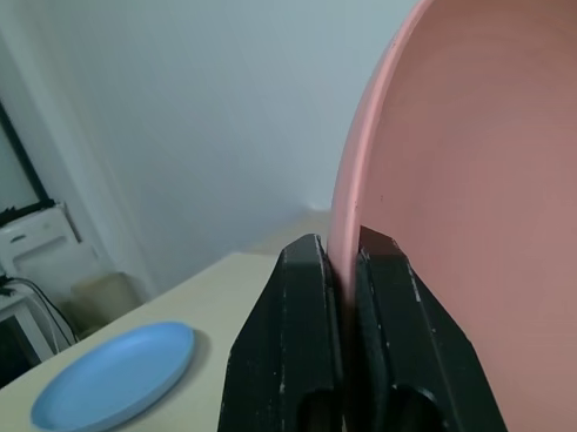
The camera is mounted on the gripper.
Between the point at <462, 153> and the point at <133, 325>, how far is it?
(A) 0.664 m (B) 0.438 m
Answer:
A
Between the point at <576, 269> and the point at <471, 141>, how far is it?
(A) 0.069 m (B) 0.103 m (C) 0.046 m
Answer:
A
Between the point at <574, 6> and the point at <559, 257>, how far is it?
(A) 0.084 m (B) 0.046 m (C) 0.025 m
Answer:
A
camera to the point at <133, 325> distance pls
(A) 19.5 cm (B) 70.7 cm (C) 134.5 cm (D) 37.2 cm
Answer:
B
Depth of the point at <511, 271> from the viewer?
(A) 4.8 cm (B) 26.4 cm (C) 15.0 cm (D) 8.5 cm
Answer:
C
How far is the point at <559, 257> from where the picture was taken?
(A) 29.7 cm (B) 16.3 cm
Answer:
B
